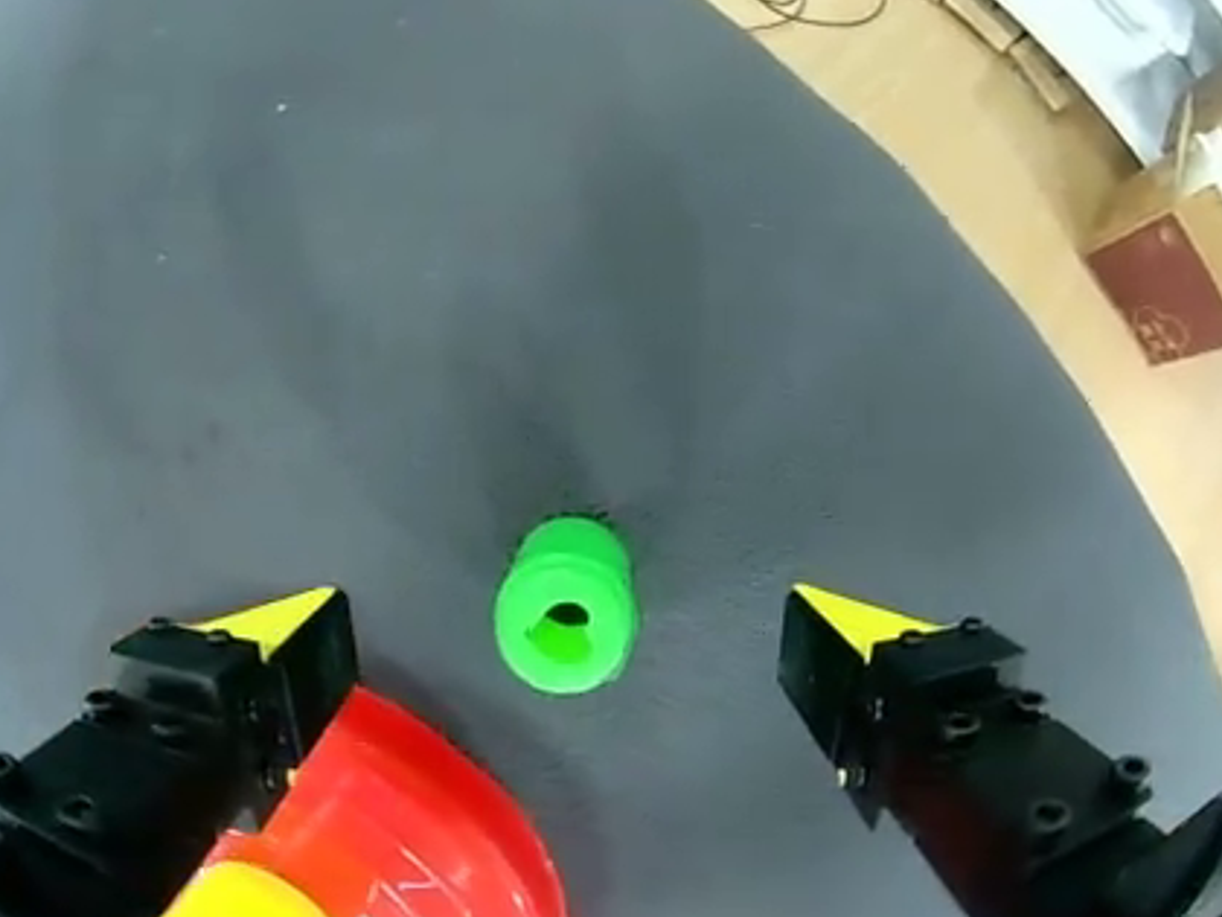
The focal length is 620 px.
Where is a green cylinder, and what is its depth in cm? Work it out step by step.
Position in the image: (568, 592)
Edge pixels: (496, 605), (635, 605)
Size in the image = 635 − 496 = 139 px
Physical size ≈ 2.4 cm
Depth = focal length × physical size ÷ size in the image = 620 × 2.4 ÷ 139 = 10.7 cm
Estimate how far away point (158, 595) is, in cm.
14.5
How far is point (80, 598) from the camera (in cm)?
14.5
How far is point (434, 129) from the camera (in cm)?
15.8
